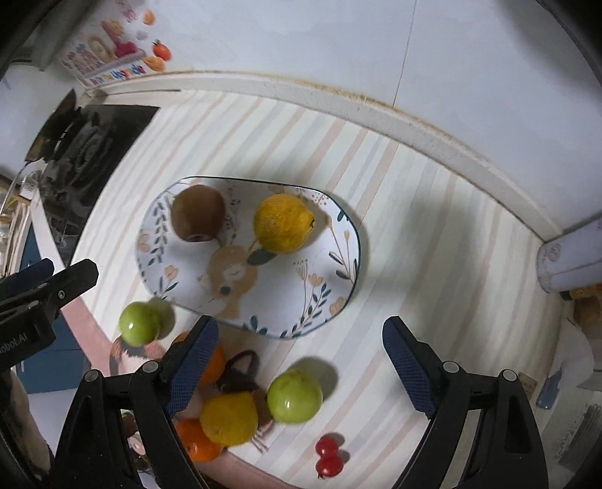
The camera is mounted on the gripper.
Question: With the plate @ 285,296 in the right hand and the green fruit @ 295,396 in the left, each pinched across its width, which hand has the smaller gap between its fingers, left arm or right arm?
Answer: left arm

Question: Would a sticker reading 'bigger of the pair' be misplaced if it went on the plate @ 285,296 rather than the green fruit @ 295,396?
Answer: no

